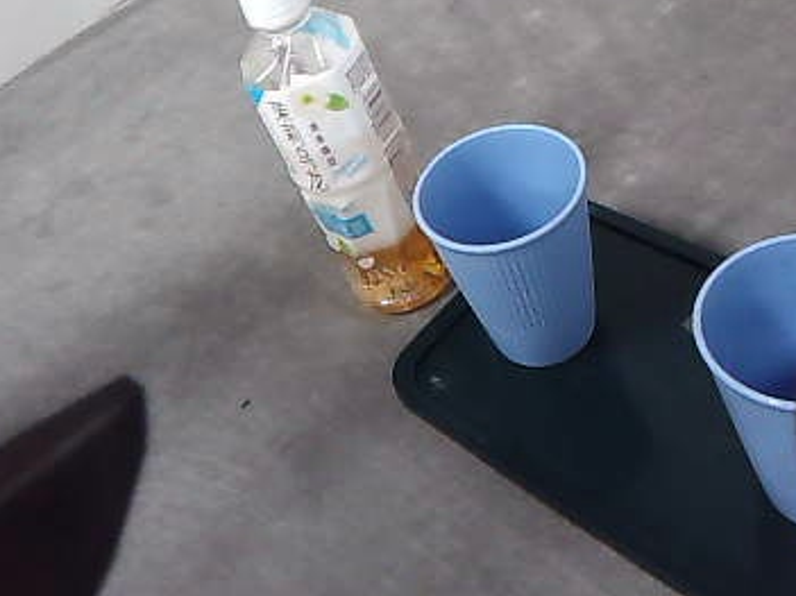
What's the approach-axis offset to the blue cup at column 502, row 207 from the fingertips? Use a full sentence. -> Moving straight along its axis, the tool tip reaches the level of the blue cup at column 502, row 207 after 14.6 in.
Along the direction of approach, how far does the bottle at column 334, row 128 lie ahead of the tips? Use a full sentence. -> Measured along the approach axis, the fingertips are short of the bottle at column 334, row 128 by 13.5 in.
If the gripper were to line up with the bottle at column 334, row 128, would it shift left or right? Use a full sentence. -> In this image, the bottle at column 334, row 128 sits on the gripper's left.
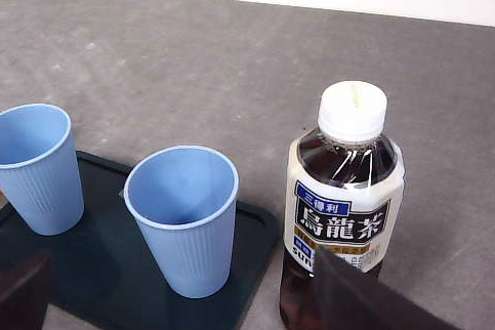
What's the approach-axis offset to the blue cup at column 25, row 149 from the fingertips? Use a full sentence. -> Moving straight along its axis, the tool tip reaches the level of the blue cup at column 25, row 149 after 12.0 in.
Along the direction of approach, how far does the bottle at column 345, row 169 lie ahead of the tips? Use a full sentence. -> Measured along the approach axis, the fingertips are short of the bottle at column 345, row 169 by 4.4 in.
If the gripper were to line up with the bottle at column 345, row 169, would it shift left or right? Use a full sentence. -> In this image, the bottle at column 345, row 169 sits on the gripper's right.
